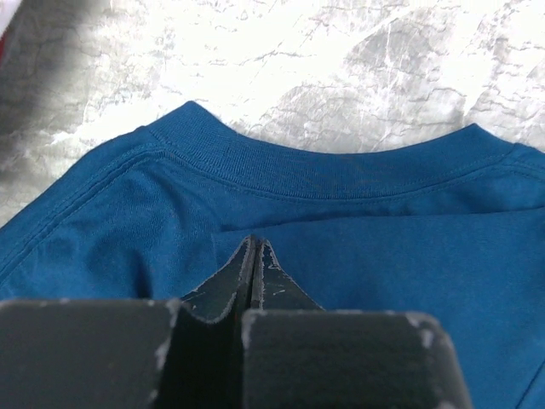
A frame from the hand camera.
1. how far is the point at (129,152) from the point at (471,342) in real life
Report lengths in meters.
0.202 metres
2. Estimate the camera's range to the point at (471,342). Report lengths in meters.
0.180 metres
3. Range to the point at (129,152) in meters?
0.151 metres
4. does the point at (135,52) sit closer to the lens than the point at (518,364) does
Answer yes or no.
yes
5. The point at (518,364) is how far from the point at (436,123) in meters?
0.143 metres
